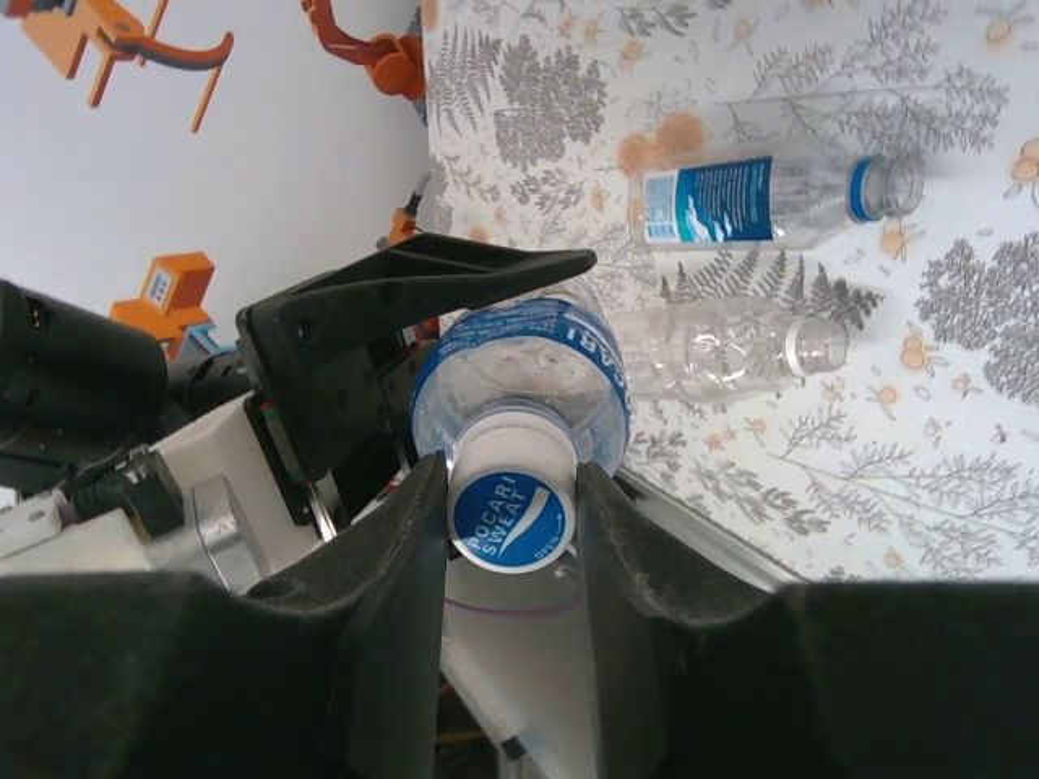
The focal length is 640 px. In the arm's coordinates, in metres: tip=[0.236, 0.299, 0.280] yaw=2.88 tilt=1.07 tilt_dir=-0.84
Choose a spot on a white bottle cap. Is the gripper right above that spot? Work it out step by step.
White bottle cap: pixel (510, 505)
Spot straight below the gripper: (1013, 316)
Gap right in the image ≈ 0.011 m, after correcting for the viewing angle (in raw pixels, the point is left of the landing spot)
Gap up in the image ≈ -0.002 m
Image right, in the arm's axes = (cos(yaw), sin(yaw)) = (cos(2.88), sin(2.88)) = (-0.966, 0.259)
Image up, in the arm's axes = (-sin(yaw), cos(yaw)) = (-0.259, -0.966)
Move = gap right × image right + gap up × image up = 0.011 × (-0.966, 0.259) + (-0.002) × (-0.259, -0.966) = (-0.010, 0.005) m
Goal = tip + move = (0.236, 0.299) + (-0.010, 0.005) = (0.226, 0.304) m
Distance to move = √((-0.010)² + 0.005²) = 0.011 m
Lined up (within 0.02 m)? 0.011 < 0.02, so yes
